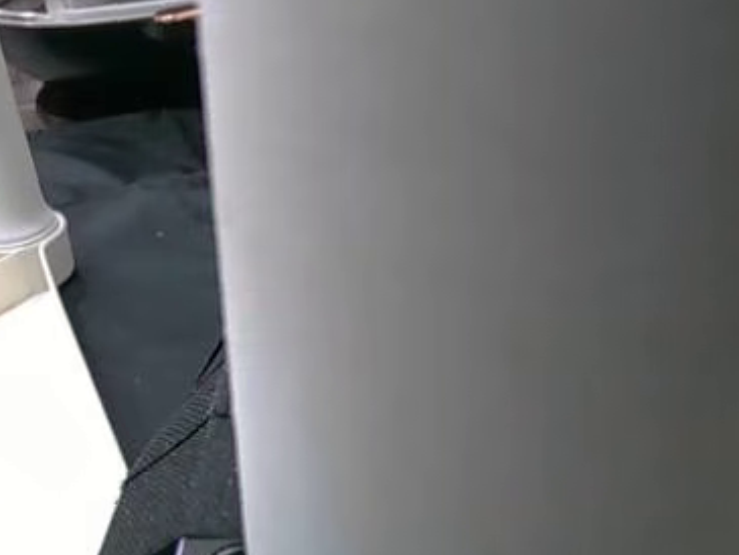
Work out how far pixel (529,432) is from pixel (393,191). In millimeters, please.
17 millimeters.

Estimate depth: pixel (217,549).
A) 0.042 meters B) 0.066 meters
B)

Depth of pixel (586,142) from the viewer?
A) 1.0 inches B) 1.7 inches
B)

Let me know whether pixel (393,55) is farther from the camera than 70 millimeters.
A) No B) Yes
A)

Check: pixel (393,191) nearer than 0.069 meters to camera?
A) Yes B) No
A)

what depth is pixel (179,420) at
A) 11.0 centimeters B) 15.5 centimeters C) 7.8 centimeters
C)

